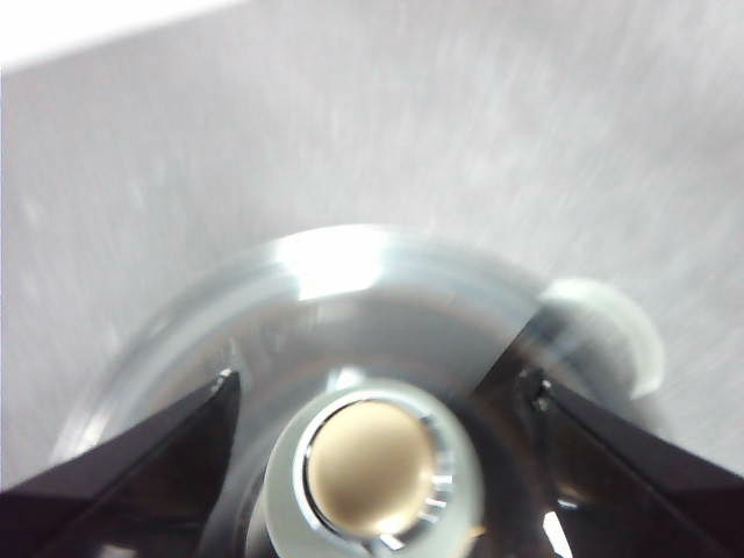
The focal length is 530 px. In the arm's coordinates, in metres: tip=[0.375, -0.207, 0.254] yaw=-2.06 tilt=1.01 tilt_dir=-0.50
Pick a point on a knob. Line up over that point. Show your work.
Knob: pixel (372, 466)
Where the gripper would land: (379, 445)
Offset right in the picture ~ -0.001 m
Offset up in the picture ~ -0.006 m
Picture right, in the arm's axes = (cos(yaw), sin(yaw)) = (cos(-2.06), sin(-2.06)) = (-0.470, -0.883)
Picture up, in the arm's axes = (-sin(yaw), cos(yaw)) = (0.883, -0.470)
Move = offset right * picture right + offset up * picture up = -0.001 * (-0.470, -0.883) + (-0.006) * (0.883, -0.470) = (-0.005, 0.004) m
New position = tip + move = (0.375, -0.207) + (-0.005, 0.004) = (0.370, -0.203) m
Length of the move = sqrt((-0.005)**2 + 0.004**2) = 0.006 m
Lined up before the move (within 0.02 m)? 0.006 < 0.02, so yes
